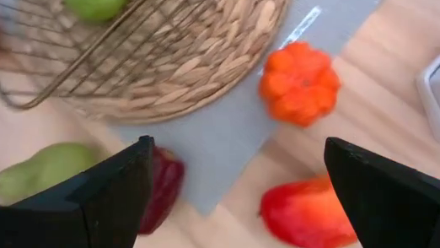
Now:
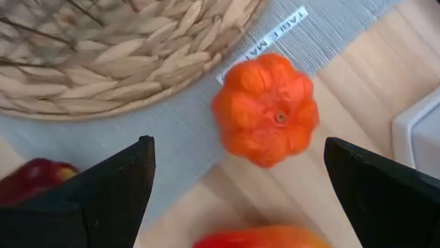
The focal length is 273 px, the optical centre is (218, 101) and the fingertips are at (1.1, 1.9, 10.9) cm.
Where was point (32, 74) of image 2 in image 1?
[134, 93]
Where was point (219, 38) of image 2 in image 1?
[255, 43]
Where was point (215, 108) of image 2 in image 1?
[260, 92]
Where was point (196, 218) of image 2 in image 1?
[260, 181]
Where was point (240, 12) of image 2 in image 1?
[267, 21]
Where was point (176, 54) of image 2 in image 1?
[226, 60]
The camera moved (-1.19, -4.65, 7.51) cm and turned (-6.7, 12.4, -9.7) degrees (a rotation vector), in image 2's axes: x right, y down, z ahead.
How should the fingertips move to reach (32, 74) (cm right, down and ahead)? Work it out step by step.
Match in image 1: (134, 93)
Lens distortion: small
With the camera's turn undone = (134, 93) rotated by (6.7, -12.4, 9.7) degrees = (68, 37)
Parallax in y = 37 - 74 = -37 px
Pixels from centre = 37 - 101 = -64 px
Depth = (focal length · move down - pixels from centre · move ahead) / parallax = (273 · (-4.65) - (-64) · 7.51) / (-37) = (-1269.45 - (-480.64)) / (-37) = -788.81 / (-37) = 21.3 cm
Right of the camera ≈ -14.7 cm
Down from the camera ≈ -2.1 cm
Offset = (right, down, depth) - fingertips = (-14.7, -2.1, 21.3) - (1.1, 1.9, 10.9) = (-15.8, -4.0, 10.4) cm
Is that point where the fingertips would close? no
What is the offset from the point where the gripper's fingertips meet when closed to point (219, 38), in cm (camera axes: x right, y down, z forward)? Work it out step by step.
Match in image 1: (255, 43)
Lens distortion: small
With the camera's turn undone = (255, 43) rotated by (6.7, -12.4, 9.7) degrees = (208, 12)
Parallax in y = 12 - 38 = -26 px
Pixels from centre = 12 - 101 = -89 px
Depth = (focal length · move down - pixels from centre · move ahead) / parallax = (273 · (-4.65) - (-89) · 7.51) / (-26) = (-1269.45 - (-668.39)) / (-26) = -601.06 / (-26) = 23.1 cm
Right of the camera = (x - centre x) · depth / focal length = (219 - 218) · 23.1 / 273 = 0.1 cm
Down from the camera = (y - centre y) · depth / focal length = (38 - 101) · 23.1 / 273 = -5.3 cm
Offset = (right, down, depth) - fingertips = (0.1, -5.3, 23.1) - (1.1, 1.9, 10.9) = (-1.0, -7.2, 12.2) cm
Is that point where the fingertips would close? no
